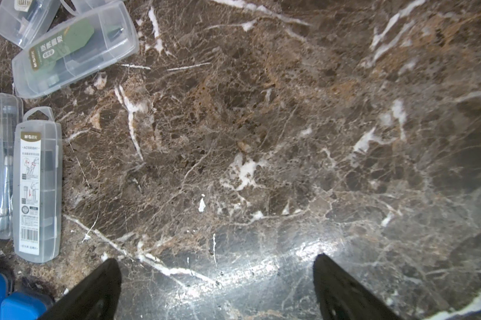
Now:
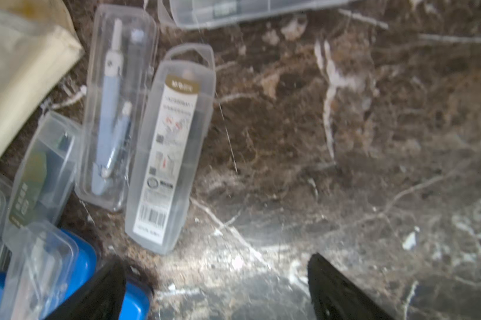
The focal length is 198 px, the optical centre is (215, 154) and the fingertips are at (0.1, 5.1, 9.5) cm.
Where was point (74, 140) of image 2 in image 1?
out of view
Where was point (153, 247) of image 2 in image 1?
[34, 259]
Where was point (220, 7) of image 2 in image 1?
[50, 79]
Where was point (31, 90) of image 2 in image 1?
out of view
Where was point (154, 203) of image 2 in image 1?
[28, 224]
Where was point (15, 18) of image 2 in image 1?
out of view
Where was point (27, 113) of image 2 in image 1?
out of view
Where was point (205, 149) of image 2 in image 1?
[66, 176]
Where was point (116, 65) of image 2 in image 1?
out of view
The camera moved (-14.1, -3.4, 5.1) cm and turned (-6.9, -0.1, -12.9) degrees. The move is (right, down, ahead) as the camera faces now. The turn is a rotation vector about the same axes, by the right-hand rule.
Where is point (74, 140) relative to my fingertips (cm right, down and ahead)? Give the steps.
Same point in image 1: out of view, so can't triangulate
Depth ≈ 15.9 cm
Right of the camera = (x - centre x) * depth / focal length = (74 - 215) * 15.9 / 198 = -11.3 cm
Down from the camera = (y - centre y) * depth / focal length = (140 - 154) * 15.9 / 198 = -1.1 cm
Offset = (right, down, depth) - fingertips = (-11.3, -1.1, 15.9) - (0.1, 5.1, 9.5) = (-11.4, -6.2, 6.4) cm
Between the fingers? no
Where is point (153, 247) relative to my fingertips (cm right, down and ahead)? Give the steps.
Same point in image 1: (34, 259)
Lens distortion: small
With the camera's turn undone = (34, 259) rotated by (6.9, 0.1, 12.9) degrees = (27, 190)
Parallax in x = 27 - 153 = -126 px
Pixels from centre = 27 - 215 = -188 px
Depth = (focal length * move right - pixels from centre * move ahead) / parallax = (198 * (-14.1) - (-188) * 5.1) / (-126) = (-2791.8 - (-958.8)) / (-126) = -1833 / (-126) = 14.5 cm
Right of the camera ≈ -4.6 cm
Down from the camera ≈ 6.4 cm
Offset = (right, down, depth) - fingertips = (-4.6, 6.4, 14.5) - (0.1, 5.1, 9.5) = (-4.7, 1.3, 5.0) cm
Between the fingers? no
